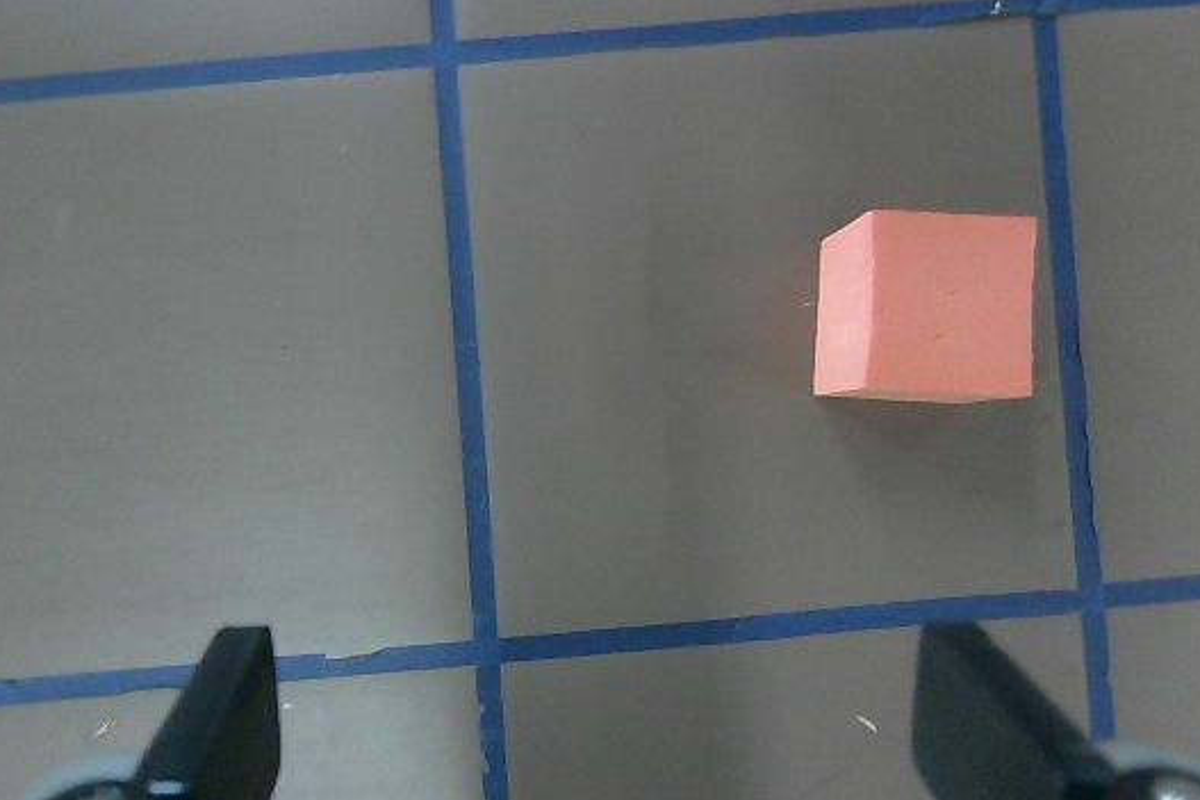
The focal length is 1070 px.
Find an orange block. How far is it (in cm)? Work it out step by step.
Pixel: (925, 295)
Edges: (818, 301), (1031, 312)
Apparent size = √((1031 - 818)² + (312 - 301)²) = 213 px
True size ≈ 7.9 cm
Depth = focal length × true size / apparent size = 1070 × 7.9 / 213 = 39.7 cm
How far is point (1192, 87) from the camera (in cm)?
43.8
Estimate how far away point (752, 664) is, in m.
0.43
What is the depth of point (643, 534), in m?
0.43
